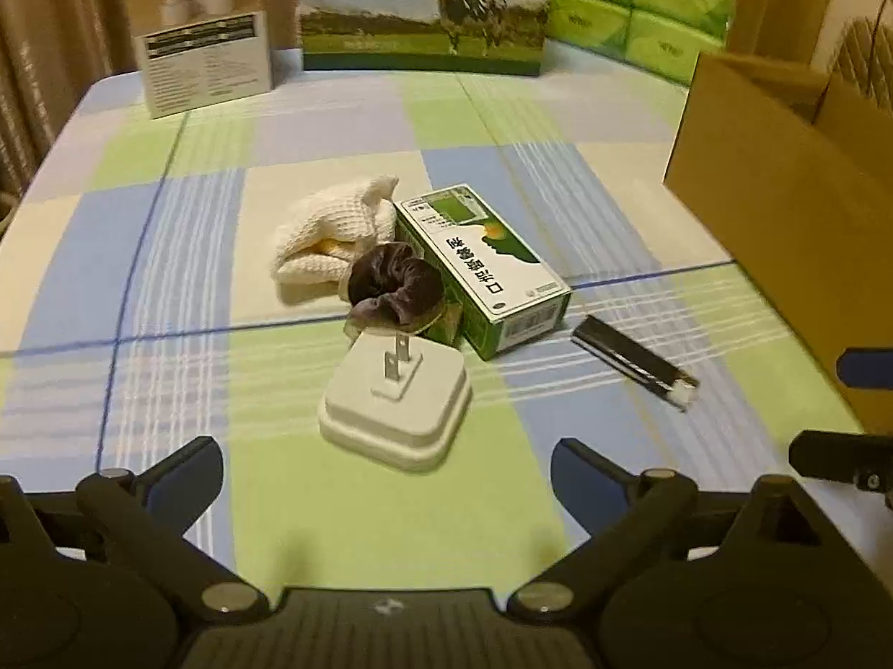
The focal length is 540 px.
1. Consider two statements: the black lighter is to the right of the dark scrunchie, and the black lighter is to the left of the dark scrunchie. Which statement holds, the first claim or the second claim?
the first claim
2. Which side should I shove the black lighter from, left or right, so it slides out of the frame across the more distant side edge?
right
